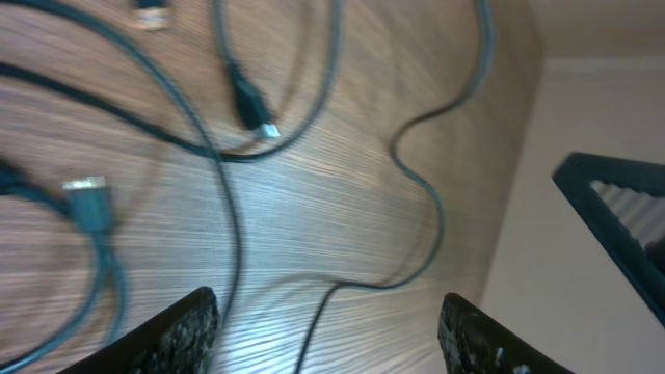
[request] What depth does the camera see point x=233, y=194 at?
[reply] It's 9.1 inches away.
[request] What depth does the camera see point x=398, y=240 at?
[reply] It's 16.4 inches away.
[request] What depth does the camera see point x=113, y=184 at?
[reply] It's 6.9 inches away.
